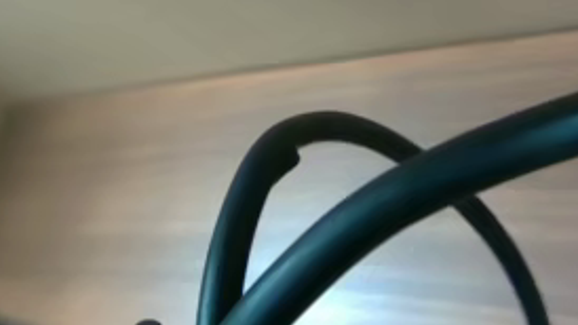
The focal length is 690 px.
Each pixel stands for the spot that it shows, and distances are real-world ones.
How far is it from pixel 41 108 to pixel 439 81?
640mm

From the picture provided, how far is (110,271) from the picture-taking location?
769mm

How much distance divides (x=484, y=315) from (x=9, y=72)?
743 millimetres

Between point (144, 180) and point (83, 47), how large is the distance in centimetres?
19.0

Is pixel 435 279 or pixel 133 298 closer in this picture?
pixel 435 279

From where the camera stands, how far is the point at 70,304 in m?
0.785

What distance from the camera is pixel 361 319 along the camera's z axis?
58.0cm

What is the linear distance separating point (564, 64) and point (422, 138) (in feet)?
0.415

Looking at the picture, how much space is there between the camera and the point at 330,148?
66.8 cm

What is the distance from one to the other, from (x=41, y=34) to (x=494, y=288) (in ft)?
1.954

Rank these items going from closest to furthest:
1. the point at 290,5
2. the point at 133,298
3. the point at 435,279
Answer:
1. the point at 435,279
2. the point at 290,5
3. the point at 133,298

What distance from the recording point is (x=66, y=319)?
779mm

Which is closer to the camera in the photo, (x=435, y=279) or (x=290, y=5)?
(x=435, y=279)

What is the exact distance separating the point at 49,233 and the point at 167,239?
21.7 cm

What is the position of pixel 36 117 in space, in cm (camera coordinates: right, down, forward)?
(-38.7, -6.9, 100.8)

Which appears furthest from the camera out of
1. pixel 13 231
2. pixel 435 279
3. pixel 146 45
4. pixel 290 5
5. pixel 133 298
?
pixel 13 231

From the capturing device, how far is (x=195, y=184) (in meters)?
0.753

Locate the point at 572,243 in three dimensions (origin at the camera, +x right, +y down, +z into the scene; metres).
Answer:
(0.197, 0.056, 0.516)

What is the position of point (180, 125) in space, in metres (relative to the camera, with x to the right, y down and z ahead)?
(-0.131, -0.044, 0.809)

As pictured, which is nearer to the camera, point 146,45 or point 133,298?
point 133,298

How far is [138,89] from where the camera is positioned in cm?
88.5

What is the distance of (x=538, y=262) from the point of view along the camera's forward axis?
523mm

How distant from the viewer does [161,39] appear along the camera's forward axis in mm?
764
